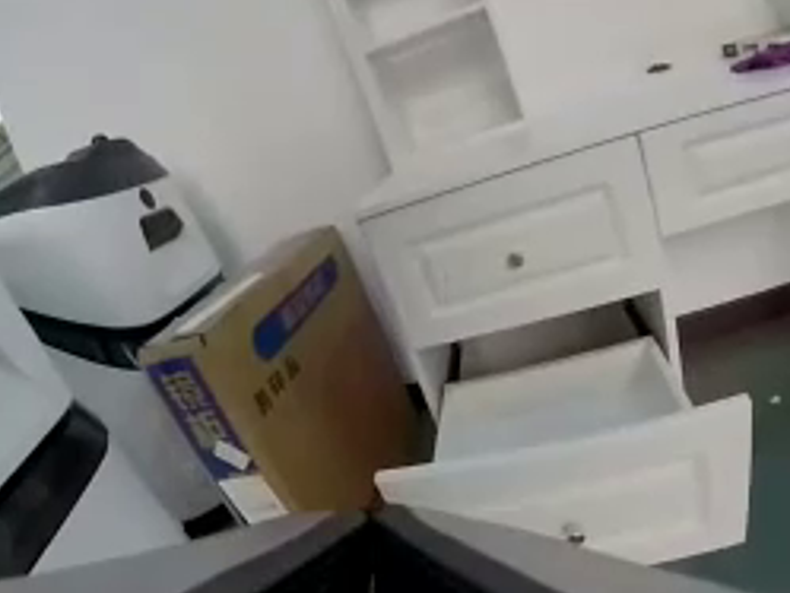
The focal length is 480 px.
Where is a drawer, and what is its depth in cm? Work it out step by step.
Pixel: (544, 239)
Edges: (386, 280), (653, 211)
Span in the image = sqrt((653 - 386)^2 + (280 - 211)^2) = 276 px
Physical span: about 37.7 cm
Depth = focal length * physical span / span in the image = 480 * 37.7 / 276 = 65.6 cm
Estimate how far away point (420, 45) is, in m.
1.054
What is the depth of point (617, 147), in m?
0.555
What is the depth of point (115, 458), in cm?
68.7
